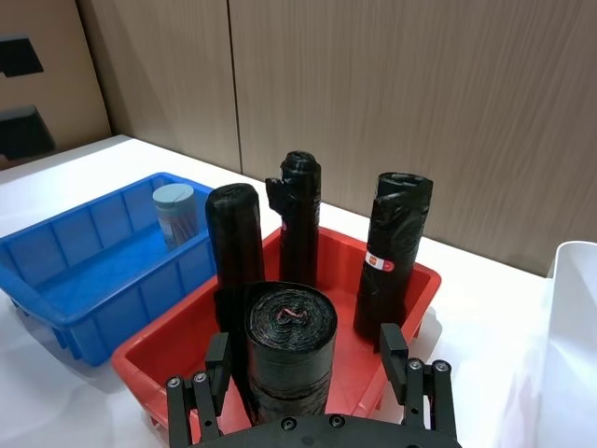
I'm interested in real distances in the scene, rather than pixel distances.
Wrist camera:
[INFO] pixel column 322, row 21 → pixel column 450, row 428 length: 48 cm
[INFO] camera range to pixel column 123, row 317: 34 cm
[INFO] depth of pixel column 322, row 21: 47 cm
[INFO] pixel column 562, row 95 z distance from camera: 36 cm
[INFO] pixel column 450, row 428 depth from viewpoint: 12 cm
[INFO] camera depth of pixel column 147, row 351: 28 cm
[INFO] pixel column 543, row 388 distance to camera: 33 cm
